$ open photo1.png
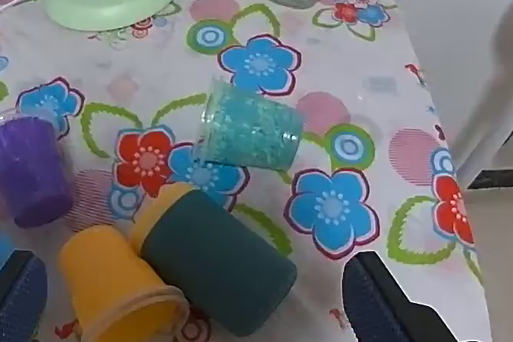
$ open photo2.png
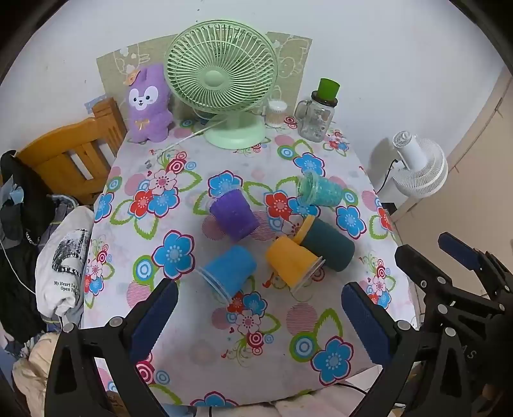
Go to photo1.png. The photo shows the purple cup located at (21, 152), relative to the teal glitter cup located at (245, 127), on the left.
